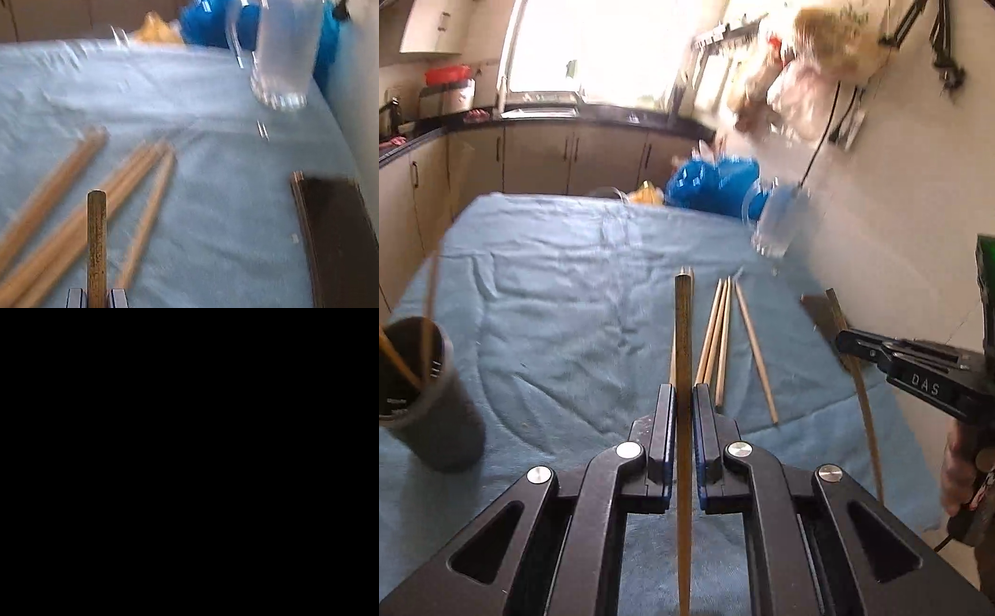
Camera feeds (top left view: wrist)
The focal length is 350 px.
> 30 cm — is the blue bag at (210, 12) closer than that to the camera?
No.
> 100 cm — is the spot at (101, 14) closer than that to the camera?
No.
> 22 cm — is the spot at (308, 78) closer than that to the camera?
No.
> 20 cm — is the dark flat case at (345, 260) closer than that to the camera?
No.
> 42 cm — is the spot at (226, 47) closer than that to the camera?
No.
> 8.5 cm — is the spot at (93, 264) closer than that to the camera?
No.
